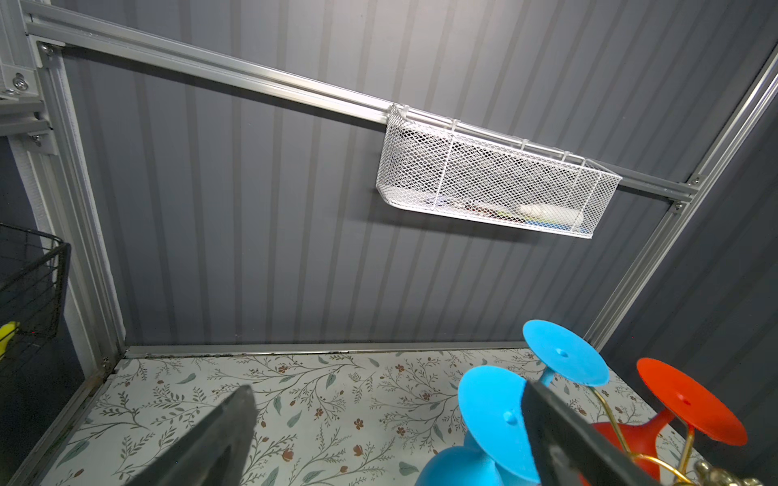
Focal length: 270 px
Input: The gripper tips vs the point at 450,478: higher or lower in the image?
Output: higher
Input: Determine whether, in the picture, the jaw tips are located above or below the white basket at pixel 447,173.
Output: below
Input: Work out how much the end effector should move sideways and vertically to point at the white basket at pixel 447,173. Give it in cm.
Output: right 8 cm; up 0 cm
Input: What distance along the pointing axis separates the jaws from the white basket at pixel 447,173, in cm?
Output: roughly 31 cm
